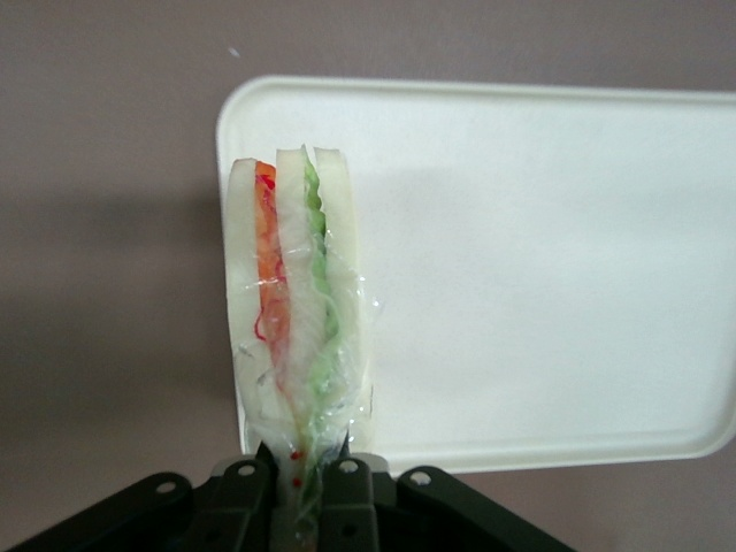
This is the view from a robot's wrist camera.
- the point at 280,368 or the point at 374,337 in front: The point at 280,368.
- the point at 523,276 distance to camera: 31.2 centimeters.
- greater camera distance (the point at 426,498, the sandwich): The sandwich.
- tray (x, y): 552,253
